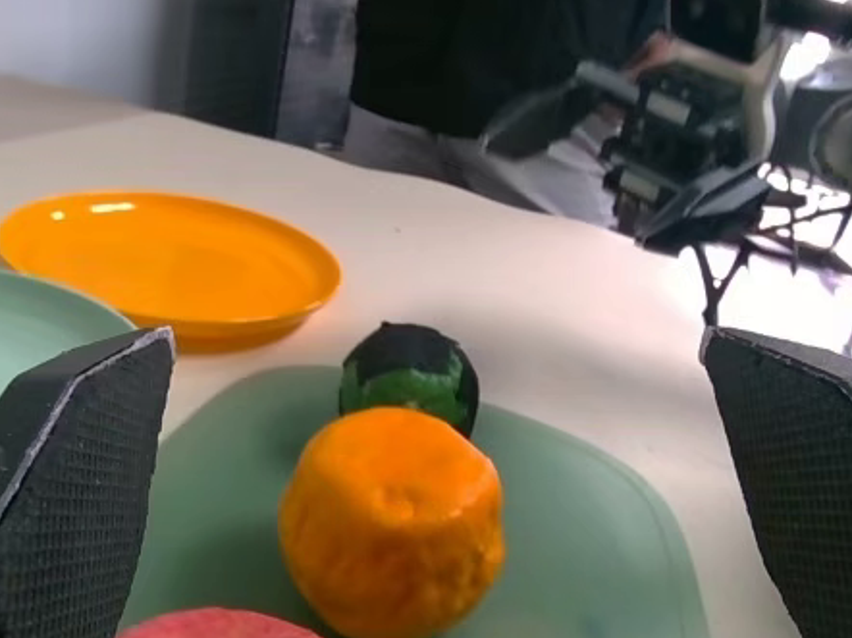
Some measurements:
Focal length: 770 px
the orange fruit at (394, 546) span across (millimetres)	66
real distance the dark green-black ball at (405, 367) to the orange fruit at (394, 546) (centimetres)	9.7
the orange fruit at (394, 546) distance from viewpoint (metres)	0.204
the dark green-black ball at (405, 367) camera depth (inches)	11.5
